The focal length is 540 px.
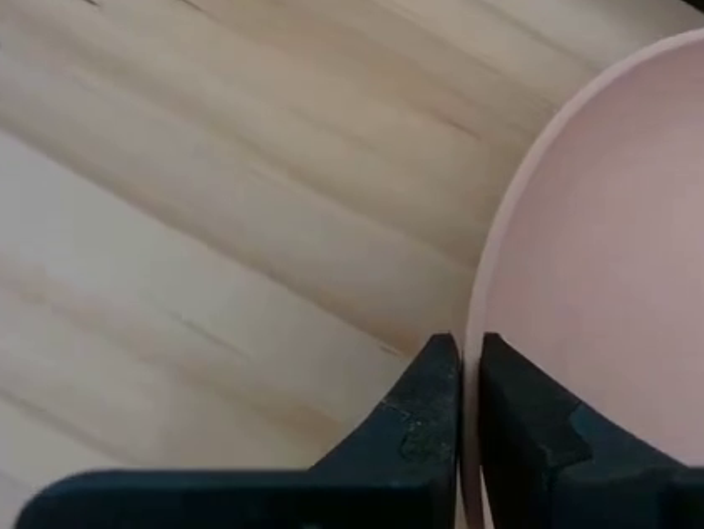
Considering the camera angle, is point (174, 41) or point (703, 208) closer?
point (703, 208)

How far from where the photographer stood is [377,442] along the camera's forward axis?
0.063 m

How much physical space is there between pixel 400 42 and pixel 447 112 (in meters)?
0.025

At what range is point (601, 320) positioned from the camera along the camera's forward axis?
127 mm

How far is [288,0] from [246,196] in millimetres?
58

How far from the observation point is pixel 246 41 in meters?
0.154

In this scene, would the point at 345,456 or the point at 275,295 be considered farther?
the point at 275,295

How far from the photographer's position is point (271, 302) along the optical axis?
143 mm

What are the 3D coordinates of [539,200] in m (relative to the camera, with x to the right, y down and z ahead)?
(0.044, -0.015, 0.123)

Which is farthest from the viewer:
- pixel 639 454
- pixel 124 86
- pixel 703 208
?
pixel 124 86

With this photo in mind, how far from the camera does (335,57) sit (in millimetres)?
152

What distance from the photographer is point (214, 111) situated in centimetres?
15.1

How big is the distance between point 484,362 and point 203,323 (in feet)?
0.262

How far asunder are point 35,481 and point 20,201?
6.9 centimetres

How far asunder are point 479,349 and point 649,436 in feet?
0.207

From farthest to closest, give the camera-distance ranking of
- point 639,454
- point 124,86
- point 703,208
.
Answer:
point 124,86 > point 703,208 > point 639,454

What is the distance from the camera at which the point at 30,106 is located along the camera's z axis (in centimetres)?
15.2

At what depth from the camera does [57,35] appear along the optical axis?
15.5cm

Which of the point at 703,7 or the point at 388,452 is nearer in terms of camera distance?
the point at 388,452

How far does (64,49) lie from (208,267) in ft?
0.234

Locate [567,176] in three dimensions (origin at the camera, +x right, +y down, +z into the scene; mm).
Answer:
(52, -21, 125)

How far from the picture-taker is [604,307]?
0.420 feet

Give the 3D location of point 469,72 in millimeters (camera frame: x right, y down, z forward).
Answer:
(34, -55, 151)
